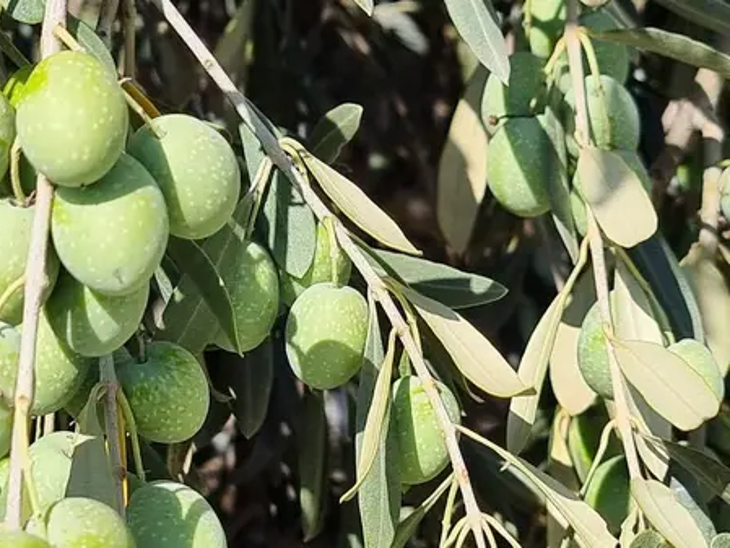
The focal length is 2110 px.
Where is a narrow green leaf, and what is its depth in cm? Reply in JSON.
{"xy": [374, 423], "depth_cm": 37.6}
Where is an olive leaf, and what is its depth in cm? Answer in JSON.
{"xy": [462, 166], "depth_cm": 55.1}
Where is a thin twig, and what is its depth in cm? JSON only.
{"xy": [112, 428], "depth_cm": 34.1}
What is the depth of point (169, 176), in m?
0.34
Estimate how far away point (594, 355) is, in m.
0.45
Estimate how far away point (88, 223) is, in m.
0.32
